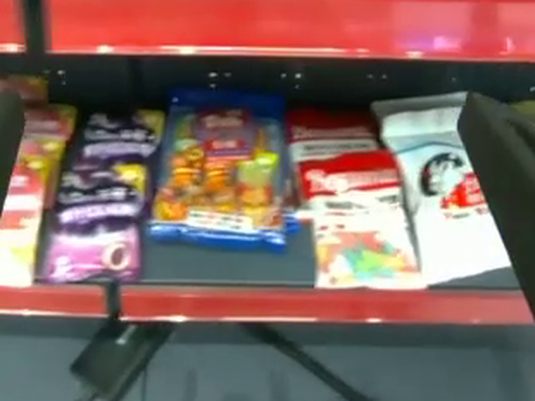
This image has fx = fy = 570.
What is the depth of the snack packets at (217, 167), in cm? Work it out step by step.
Physical span ≈ 16.5 cm
Edges: (160, 161), (289, 175)
Span in the image = √((289 − 160)² + (175 − 161)²) = 130 px
Distance from the camera = focal length × physical span / span in the image = 570 × 16.5 / 130 = 72.3 cm
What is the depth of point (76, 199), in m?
0.710
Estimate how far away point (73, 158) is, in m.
0.755
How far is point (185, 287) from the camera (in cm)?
64.9
